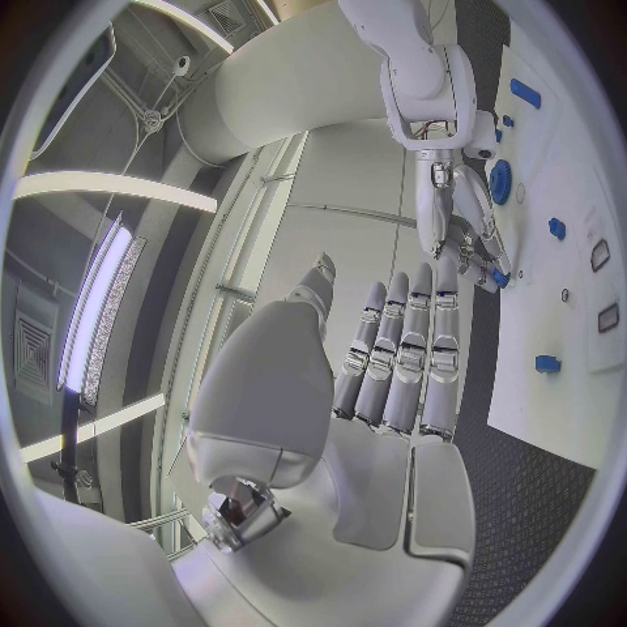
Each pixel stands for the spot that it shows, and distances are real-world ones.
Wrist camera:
The point at (312,135) and the point at (222,255) sit about 1.4 m from each other.
From the lens, the point at (209,207) is about 1.3 m away.
The distance of the point at (305,259) from the point at (294,140) is about 1.8 m.
Looking through the camera, the point at (291,153) is about 1.9 m away.
